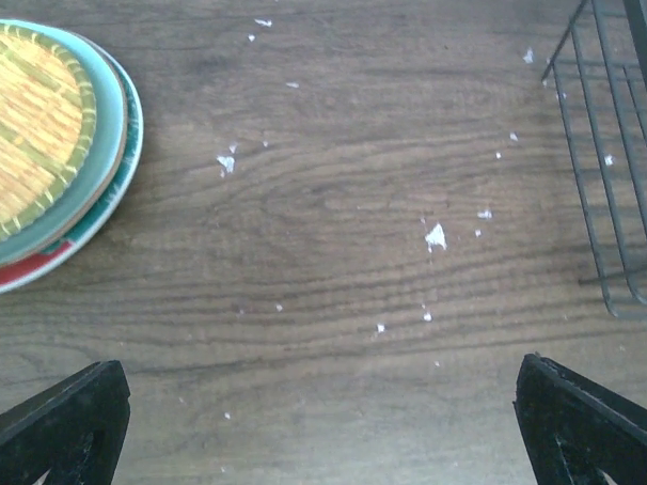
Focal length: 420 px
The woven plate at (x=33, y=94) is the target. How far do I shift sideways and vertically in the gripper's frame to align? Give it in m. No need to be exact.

Left 0.20m, then up 0.04m.

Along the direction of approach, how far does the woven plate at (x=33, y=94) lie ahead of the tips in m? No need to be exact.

About 0.23m.

